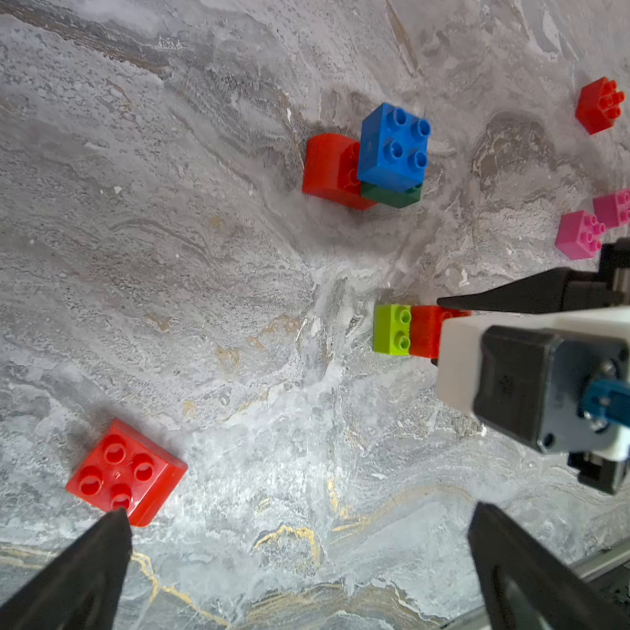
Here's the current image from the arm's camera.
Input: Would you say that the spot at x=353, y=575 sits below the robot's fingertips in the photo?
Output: Yes
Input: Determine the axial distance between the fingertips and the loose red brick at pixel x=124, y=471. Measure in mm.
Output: Approximately 57 millimetres
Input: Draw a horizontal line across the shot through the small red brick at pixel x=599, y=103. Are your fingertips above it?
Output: No
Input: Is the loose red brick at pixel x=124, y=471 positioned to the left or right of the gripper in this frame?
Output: Left
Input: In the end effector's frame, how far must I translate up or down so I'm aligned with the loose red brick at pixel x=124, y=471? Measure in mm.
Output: Down: 47 millimetres
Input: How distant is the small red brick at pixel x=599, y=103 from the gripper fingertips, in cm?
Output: Approximately 43.7 centimetres
